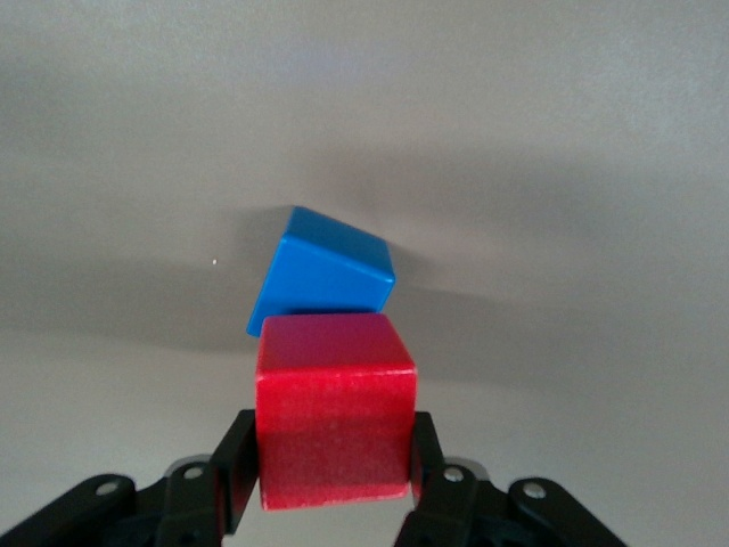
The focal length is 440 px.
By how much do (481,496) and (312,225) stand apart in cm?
12.4

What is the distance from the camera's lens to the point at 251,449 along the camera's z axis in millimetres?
142

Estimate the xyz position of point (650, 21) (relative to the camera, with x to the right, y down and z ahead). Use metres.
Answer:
(0.122, -0.109, 0.188)

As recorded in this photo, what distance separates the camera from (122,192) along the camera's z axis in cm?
20.3

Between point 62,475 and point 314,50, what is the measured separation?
0.913 ft

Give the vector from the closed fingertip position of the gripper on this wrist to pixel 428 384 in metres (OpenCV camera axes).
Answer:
(0.046, 0.002, 0.086)

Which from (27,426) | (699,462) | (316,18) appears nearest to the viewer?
(316,18)

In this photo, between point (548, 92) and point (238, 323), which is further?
point (238, 323)

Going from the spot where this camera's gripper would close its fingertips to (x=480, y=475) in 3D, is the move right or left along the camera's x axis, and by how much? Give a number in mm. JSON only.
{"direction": "right", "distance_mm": 43}

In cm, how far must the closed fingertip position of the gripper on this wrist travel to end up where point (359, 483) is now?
2.3

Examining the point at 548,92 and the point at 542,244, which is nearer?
the point at 548,92

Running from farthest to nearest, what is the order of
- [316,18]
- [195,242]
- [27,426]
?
[27,426] > [195,242] > [316,18]

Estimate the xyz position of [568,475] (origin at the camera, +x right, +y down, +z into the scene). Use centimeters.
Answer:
(12.9, 12.9, 28.1)

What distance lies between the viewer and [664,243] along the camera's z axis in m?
0.226

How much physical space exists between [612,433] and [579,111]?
0.637ft

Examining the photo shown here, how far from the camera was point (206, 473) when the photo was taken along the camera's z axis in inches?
4.52

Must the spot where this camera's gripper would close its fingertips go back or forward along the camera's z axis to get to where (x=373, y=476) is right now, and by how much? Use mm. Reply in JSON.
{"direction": "back", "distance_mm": 19}

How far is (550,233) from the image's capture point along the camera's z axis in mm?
221

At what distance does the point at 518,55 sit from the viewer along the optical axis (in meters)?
0.190

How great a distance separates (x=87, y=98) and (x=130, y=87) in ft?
0.065

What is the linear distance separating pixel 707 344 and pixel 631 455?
0.275 ft

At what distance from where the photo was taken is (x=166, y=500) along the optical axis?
104 mm

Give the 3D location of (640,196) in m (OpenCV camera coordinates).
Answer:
(0.135, -0.039, 0.216)

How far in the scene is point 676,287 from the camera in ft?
0.772

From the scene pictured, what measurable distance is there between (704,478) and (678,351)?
10.6cm

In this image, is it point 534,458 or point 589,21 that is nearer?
point 589,21

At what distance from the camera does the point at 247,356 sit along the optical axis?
237 millimetres
